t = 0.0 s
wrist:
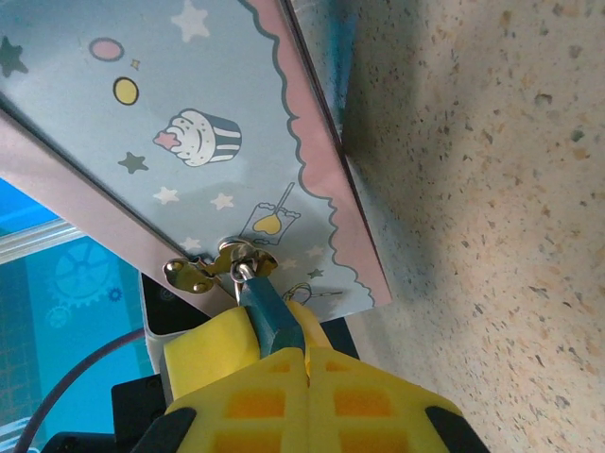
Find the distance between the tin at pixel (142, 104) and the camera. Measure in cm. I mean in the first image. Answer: Roughly 8.1 centimetres from the viewpoint.
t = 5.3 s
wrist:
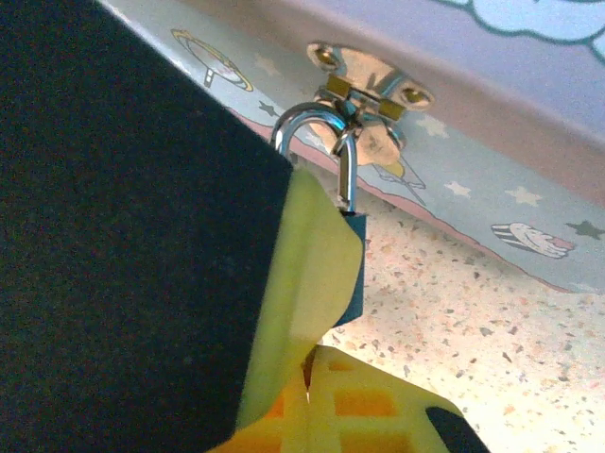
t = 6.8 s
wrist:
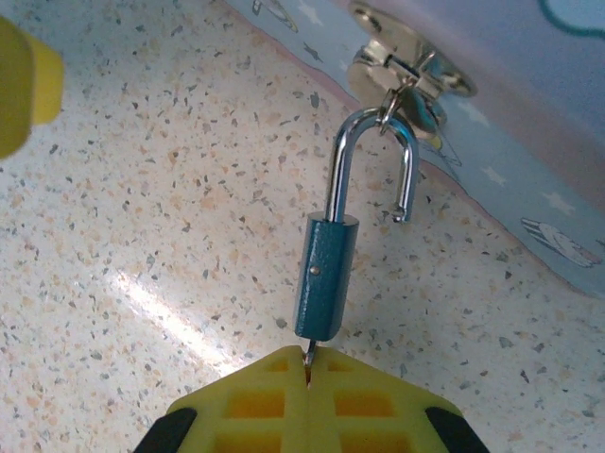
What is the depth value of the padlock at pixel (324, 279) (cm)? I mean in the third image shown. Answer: Close to 7.6 centimetres.
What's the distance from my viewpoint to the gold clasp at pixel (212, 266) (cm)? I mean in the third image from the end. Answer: It's about 12.2 centimetres away.
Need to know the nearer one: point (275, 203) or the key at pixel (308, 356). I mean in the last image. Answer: The key at pixel (308, 356) sits closer.
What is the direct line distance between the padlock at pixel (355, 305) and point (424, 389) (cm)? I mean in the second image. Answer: Approximately 2.2 centimetres.
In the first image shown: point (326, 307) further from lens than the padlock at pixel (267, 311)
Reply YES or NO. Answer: YES
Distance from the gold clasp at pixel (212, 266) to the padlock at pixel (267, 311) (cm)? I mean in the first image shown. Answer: My estimate is 3.1 centimetres.
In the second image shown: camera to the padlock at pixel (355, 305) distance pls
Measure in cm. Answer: It's 8.2 centimetres away.
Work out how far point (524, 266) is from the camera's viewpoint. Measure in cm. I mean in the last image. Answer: It's about 11.3 centimetres away.
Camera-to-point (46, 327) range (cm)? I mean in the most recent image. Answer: Approximately 13.7 centimetres.
